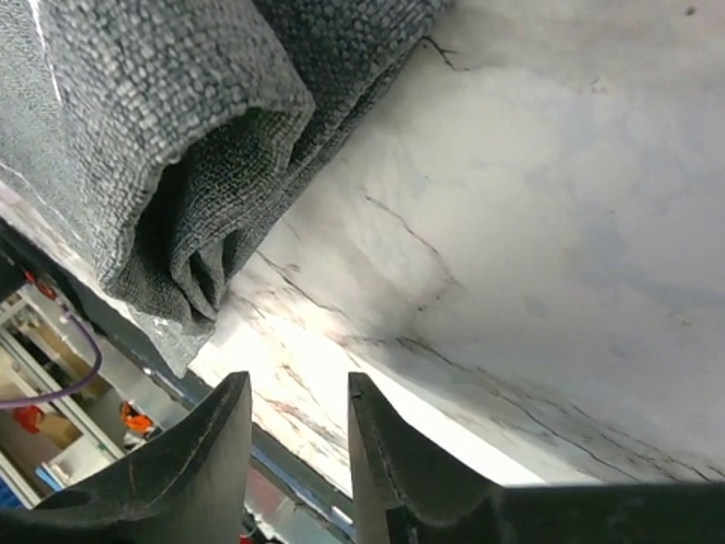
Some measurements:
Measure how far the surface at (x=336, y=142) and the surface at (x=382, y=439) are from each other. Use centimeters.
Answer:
roughly 4.8 centimetres
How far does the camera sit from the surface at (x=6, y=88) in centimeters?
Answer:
roughly 18.5 centimetres
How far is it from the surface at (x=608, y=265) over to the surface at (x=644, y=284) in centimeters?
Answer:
roughly 0.5 centimetres
